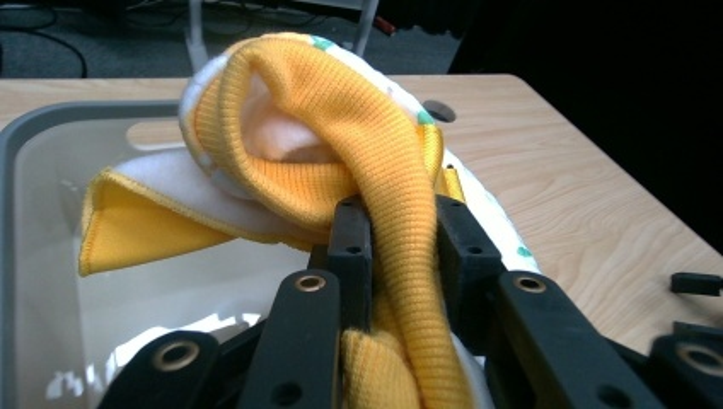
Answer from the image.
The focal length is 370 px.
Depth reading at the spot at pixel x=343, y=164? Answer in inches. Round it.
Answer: 4 inches
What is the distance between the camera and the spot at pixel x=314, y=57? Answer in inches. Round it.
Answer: 4 inches
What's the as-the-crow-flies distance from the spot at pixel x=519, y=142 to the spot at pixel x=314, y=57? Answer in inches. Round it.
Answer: 19 inches
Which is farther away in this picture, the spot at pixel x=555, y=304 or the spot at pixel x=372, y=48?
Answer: the spot at pixel x=372, y=48
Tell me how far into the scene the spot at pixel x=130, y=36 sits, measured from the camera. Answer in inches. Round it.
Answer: 55 inches
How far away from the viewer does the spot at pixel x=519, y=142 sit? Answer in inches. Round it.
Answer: 20 inches
